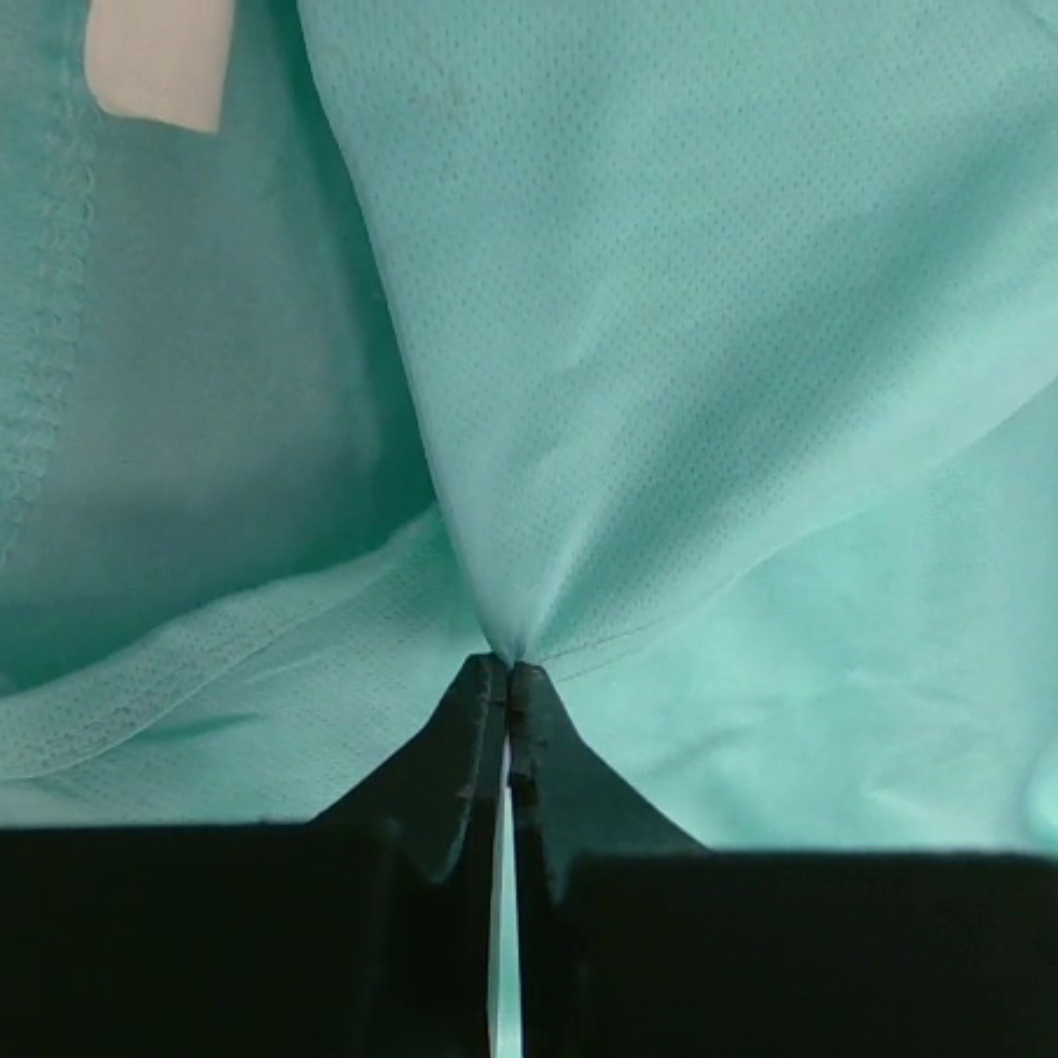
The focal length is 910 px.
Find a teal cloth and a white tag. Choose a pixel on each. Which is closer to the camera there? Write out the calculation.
Teal cloth: pixel (776, 372), depth ≈ 15.1 cm
White tag: pixel (157, 52), depth ≈ 10.4 cm
Compare the depths: 10.4 < 15.1
Closer to the camera: white tag
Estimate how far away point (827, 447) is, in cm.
15.7
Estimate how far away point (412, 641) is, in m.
0.16
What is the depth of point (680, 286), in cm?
14.3
